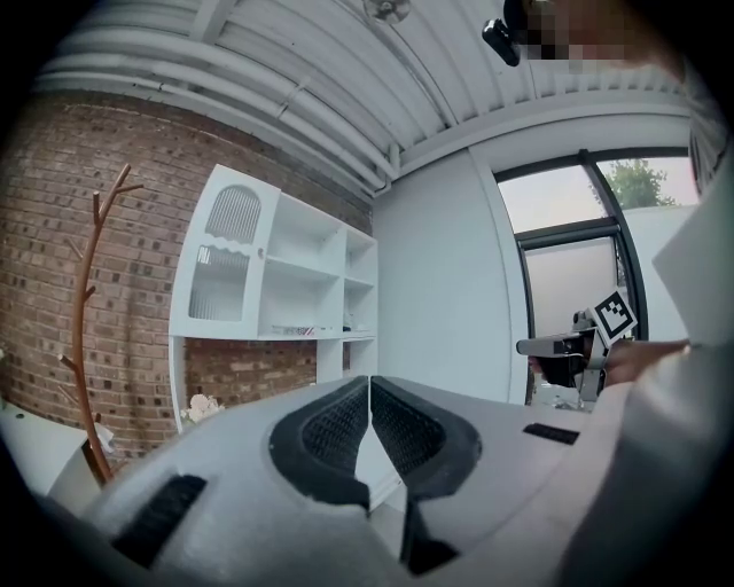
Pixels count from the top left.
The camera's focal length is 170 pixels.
Q1. From the camera's point of view, is the book near (295, 330) more than 40 cm away?
A1. yes

Q2. From the camera's point of view, is the point at (450, 351) more than 50 cm away?
A2. yes

Q3. From the camera's point of view, is the point at (466, 336) more than 200 cm away?
A3. no

Q4. From the camera's point of view, is the point at (385, 308) more than 70 cm away?
A4. yes

Q5. From the camera's point of view, is the point at (435, 360) more than 40 cm away?
A5. yes

